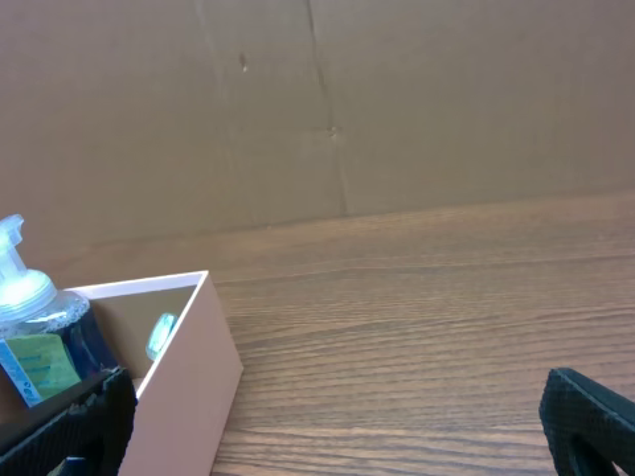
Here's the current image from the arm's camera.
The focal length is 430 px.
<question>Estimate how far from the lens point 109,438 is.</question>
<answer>Approx. 9.0 centimetres</answer>
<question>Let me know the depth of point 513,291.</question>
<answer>Approx. 40.7 centimetres</answer>
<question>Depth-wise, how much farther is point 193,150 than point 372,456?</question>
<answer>Approx. 35.1 centimetres</answer>
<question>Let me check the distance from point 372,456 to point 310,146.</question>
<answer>Approx. 42.5 centimetres</answer>
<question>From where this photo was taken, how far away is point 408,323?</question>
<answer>Approx. 39.8 centimetres</answer>
